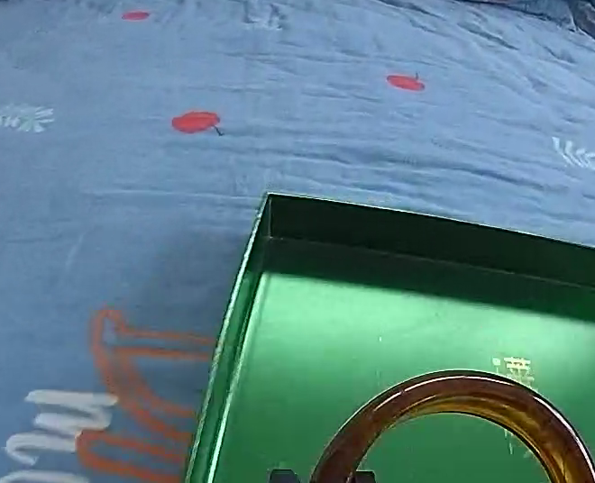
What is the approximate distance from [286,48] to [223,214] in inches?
14.86

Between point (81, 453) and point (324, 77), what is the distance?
481 mm

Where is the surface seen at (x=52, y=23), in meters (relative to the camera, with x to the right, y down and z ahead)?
(-0.385, -0.360, 0.778)

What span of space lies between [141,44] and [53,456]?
58.1cm

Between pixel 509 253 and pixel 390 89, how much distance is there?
1.018ft

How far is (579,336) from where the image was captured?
0.972ft

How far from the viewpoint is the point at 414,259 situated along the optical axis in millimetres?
335

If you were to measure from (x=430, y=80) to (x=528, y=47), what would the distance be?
0.357 metres

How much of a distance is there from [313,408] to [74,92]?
44.9 cm

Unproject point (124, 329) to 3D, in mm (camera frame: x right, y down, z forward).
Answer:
(-91, 44, 279)

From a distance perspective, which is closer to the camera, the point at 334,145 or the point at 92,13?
the point at 334,145

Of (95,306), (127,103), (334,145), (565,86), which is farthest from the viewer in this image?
(565,86)

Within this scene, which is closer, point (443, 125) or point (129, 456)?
point (129, 456)

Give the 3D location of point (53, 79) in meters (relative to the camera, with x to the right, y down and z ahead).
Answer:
(-0.274, -0.193, 0.572)

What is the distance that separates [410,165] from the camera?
447 mm

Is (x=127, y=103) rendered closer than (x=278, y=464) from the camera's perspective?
No

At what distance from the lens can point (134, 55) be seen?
634 millimetres

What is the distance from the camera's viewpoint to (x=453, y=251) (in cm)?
33.0

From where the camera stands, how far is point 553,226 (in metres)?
0.402

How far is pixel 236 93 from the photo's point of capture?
1.774 feet

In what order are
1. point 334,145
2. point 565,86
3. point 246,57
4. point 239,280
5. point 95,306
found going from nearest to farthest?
point 239,280 < point 95,306 < point 334,145 < point 246,57 < point 565,86

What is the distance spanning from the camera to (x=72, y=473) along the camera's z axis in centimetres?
21.0

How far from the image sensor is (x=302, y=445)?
9.04 inches
